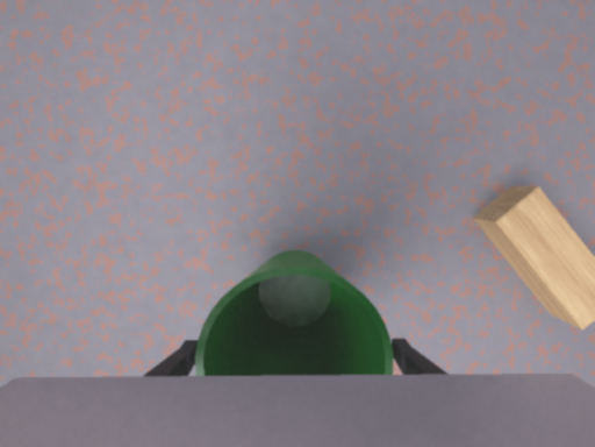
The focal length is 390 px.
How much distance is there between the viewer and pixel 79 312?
25.6 cm

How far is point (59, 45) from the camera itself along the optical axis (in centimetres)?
24.1

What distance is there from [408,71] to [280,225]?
124 millimetres

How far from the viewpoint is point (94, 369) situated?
260mm

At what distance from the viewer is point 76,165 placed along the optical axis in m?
0.25

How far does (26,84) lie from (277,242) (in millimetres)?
183

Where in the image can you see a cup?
(294, 325)

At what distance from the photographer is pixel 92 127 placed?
0.25 meters

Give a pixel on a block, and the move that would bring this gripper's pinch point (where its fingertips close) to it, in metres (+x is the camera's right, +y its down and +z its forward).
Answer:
(543, 252), offset (0.139, -0.035, 0.060)

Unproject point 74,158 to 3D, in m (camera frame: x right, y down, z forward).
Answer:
(-0.139, -0.040, 0.247)

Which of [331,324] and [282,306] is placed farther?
[282,306]

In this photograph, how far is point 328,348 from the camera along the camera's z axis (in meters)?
0.21

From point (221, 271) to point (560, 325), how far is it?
0.22 meters

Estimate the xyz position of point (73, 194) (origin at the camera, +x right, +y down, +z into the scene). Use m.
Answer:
(-0.141, -0.018, 0.249)

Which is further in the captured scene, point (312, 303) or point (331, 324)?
point (312, 303)

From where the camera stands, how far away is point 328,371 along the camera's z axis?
0.636 ft

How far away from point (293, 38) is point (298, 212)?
0.348 ft

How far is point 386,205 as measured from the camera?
0.25m
